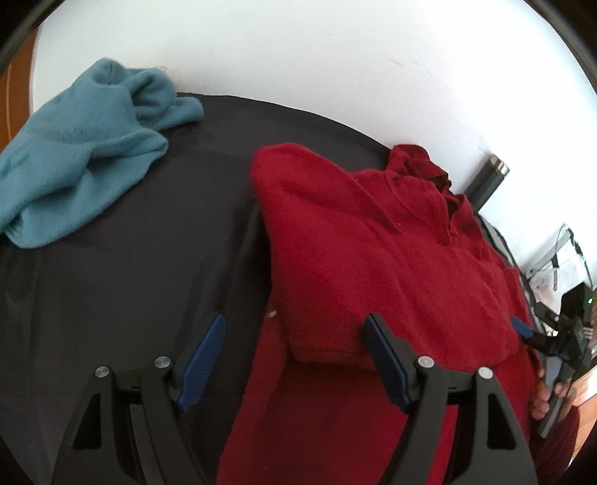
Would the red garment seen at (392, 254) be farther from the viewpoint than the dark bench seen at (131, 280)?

yes

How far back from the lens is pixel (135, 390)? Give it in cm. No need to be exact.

6 cm

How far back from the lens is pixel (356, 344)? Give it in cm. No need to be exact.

11 cm

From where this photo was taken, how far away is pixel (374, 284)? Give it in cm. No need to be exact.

15 cm

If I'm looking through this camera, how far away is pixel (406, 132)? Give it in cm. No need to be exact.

43 cm

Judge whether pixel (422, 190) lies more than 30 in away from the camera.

no

